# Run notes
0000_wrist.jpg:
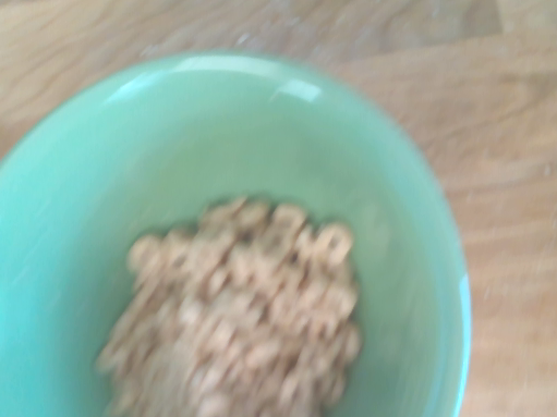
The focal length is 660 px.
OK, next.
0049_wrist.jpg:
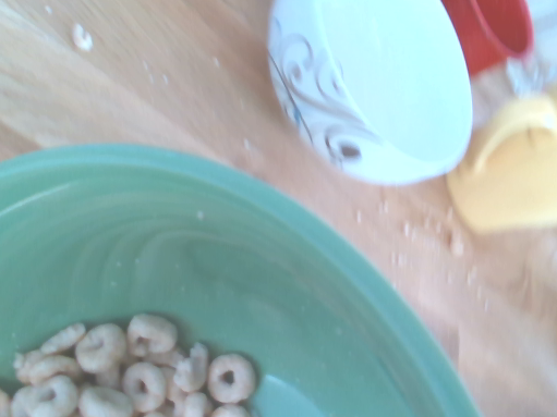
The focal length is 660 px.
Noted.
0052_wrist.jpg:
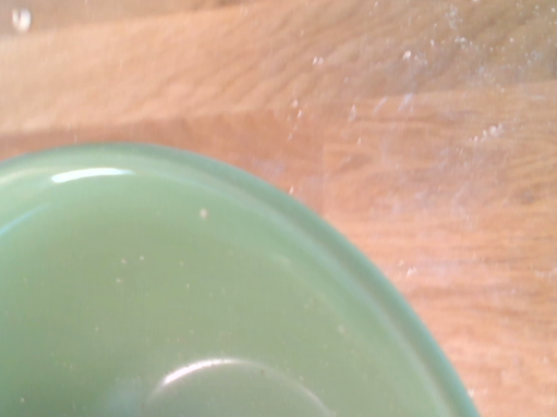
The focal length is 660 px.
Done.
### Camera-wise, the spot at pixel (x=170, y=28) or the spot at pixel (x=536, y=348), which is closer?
spot at pixel (x=536, y=348)

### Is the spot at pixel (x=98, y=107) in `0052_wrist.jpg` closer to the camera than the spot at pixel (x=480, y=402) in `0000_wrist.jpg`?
No

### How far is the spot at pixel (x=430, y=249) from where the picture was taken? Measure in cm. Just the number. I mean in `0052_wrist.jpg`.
27.6

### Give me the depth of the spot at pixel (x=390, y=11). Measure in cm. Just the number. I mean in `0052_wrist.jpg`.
29.4

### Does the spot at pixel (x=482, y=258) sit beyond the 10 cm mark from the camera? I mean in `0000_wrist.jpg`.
Yes

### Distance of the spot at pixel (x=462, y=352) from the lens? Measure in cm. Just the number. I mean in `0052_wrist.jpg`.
26.7

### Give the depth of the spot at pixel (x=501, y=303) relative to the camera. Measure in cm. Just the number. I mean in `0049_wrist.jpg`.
49.9

